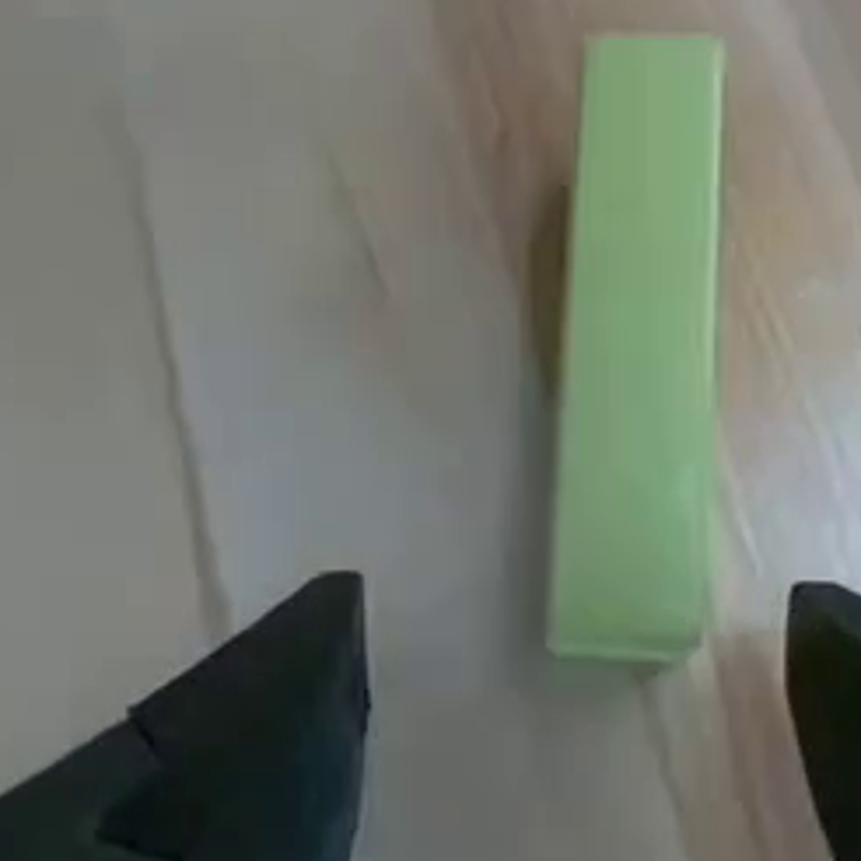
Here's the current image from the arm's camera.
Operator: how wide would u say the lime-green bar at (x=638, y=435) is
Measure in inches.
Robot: 0.6 in.
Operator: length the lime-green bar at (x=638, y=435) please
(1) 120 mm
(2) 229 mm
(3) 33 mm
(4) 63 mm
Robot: 4
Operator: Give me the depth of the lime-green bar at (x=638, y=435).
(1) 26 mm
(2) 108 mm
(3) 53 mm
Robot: 2
